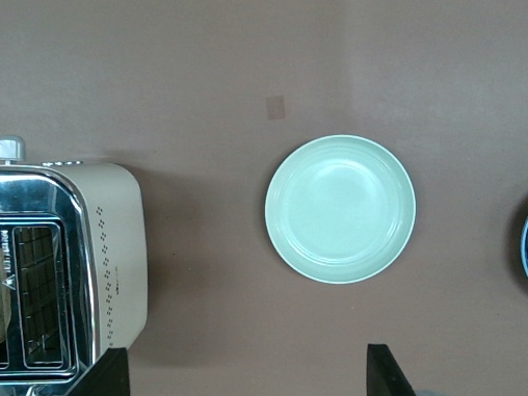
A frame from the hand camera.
Counting only the direction the gripper points, the toaster at [66, 218] is ahead of the jaw tips by 206 millimetres.
The approach depth from the fingertips to the green plate at [340, 201] is about 385 millimetres.
To center on the green plate at [340, 201], the arm must translate right.
The toaster at [66, 218] lies to the gripper's left.
